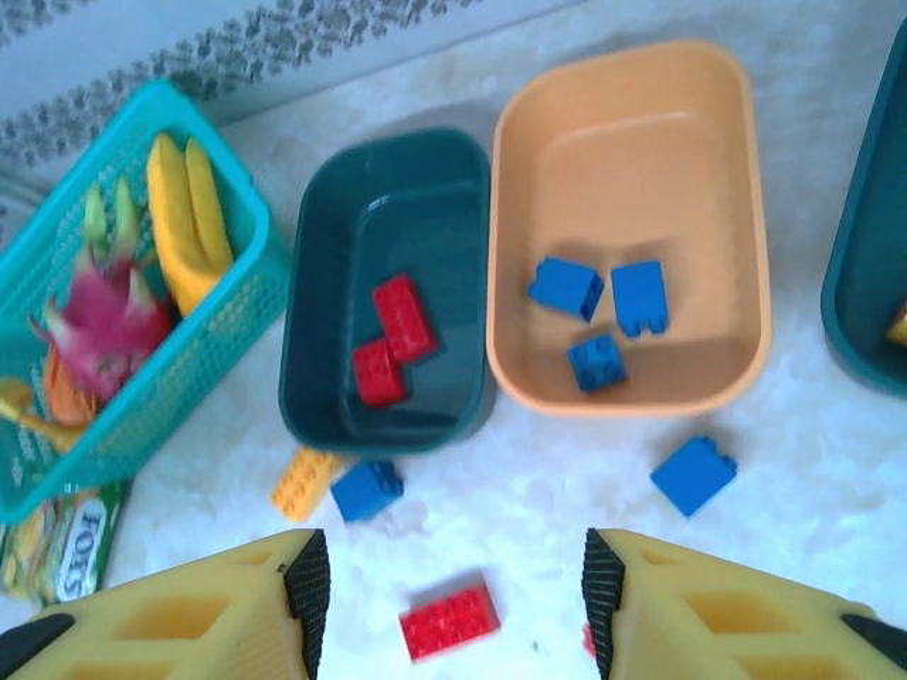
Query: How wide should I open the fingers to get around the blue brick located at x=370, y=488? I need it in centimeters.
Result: About 4.9 cm.
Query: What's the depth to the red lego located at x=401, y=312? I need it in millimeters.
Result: About 445 mm.
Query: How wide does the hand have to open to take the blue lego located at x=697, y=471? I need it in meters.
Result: About 0.040 m.
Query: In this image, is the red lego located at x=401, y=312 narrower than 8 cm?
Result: Yes.
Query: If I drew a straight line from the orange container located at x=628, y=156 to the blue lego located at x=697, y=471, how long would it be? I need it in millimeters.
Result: About 236 mm.
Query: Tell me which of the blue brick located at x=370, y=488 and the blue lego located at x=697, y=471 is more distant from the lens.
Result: The blue brick.
